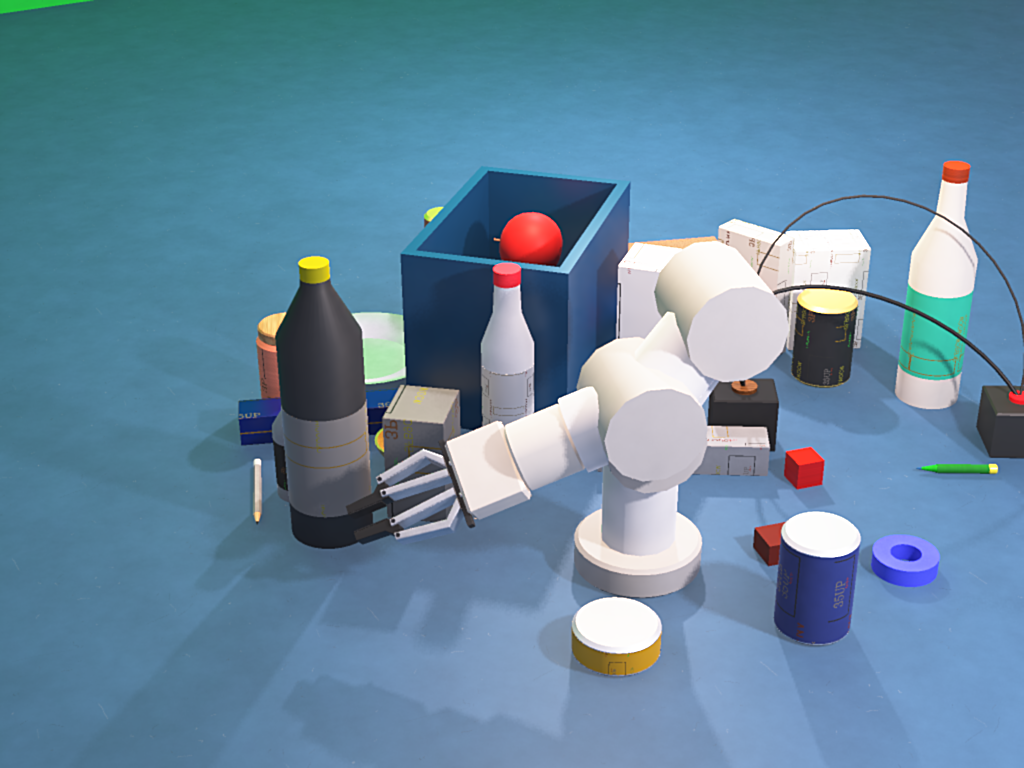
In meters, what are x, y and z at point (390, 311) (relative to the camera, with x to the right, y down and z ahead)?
(-0.169, -0.101, 2.175)

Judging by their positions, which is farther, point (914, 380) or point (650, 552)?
point (914, 380)

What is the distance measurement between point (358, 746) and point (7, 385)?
2.785ft

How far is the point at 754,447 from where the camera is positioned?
176.7 cm

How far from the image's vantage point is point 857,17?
3.510m

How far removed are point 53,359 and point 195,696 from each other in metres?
0.751

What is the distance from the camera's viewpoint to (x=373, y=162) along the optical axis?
2703 millimetres

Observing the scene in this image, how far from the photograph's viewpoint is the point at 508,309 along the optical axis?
173.9cm

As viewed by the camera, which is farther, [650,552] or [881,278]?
[881,278]

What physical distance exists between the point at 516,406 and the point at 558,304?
12.5 cm

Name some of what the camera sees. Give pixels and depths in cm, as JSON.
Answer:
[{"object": "bottle", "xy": [323, 411], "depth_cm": 158.2}, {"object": "can", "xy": [616, 637], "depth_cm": 146.5}]

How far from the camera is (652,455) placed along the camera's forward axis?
1.475m

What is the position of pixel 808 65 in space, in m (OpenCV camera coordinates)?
(0.603, -0.648, 3.189)

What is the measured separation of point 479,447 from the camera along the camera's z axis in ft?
4.983

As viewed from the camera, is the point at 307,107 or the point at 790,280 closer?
the point at 790,280

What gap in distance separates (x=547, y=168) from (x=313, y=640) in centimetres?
132.9

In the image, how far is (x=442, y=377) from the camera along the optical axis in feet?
6.102

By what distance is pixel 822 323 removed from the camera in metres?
1.925
